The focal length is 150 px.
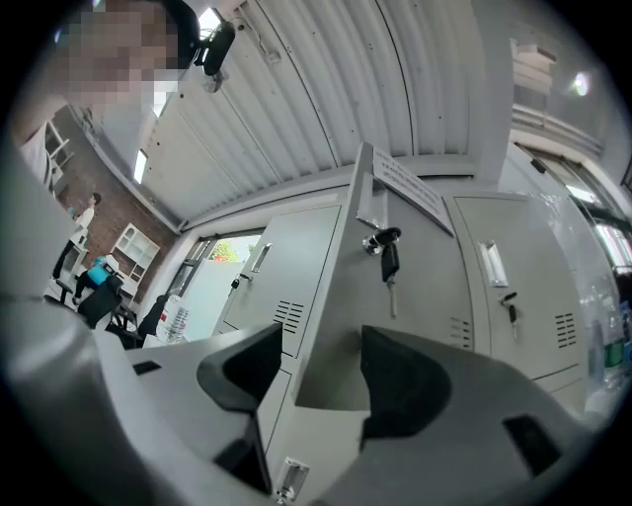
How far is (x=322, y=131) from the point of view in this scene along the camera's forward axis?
1128mm

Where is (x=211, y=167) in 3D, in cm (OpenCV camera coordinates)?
(-154.4, -122.9, 170.5)

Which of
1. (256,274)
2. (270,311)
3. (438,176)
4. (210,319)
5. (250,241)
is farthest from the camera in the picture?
(250,241)

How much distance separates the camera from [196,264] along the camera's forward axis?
2.503 metres

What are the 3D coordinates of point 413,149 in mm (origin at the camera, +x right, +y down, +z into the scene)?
(822, -899, 1020)

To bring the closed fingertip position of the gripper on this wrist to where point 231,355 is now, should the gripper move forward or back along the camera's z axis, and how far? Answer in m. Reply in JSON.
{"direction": "back", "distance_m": 0.051}

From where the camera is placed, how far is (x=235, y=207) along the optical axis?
80.16 inches

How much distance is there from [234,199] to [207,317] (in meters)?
1.832

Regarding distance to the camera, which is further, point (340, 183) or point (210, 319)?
point (210, 319)

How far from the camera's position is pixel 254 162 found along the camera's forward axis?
1.545 meters

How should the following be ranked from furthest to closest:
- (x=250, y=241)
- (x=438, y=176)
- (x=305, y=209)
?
1. (x=250, y=241)
2. (x=438, y=176)
3. (x=305, y=209)

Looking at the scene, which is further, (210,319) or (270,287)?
(210,319)

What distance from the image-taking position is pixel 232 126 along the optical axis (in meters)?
1.182

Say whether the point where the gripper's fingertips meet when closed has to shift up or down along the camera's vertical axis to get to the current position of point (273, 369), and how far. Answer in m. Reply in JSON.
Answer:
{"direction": "down", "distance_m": 0.031}

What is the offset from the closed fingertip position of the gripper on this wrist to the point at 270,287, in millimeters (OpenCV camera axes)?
(-119, 36, 263)

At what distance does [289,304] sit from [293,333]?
64 millimetres

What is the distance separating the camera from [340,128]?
1.073 m

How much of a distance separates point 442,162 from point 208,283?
3169 mm

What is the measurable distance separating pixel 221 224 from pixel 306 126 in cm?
219.3

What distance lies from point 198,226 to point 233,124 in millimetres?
2698

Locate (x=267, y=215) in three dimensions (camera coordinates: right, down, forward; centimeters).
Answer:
(-66.4, -47.1, 182.3)

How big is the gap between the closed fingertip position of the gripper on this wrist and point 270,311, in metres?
0.257

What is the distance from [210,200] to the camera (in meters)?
2.362

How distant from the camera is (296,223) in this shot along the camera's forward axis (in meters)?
0.486

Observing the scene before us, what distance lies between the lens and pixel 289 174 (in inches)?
63.10

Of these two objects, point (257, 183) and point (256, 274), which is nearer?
point (256, 274)

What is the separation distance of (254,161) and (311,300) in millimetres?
1868
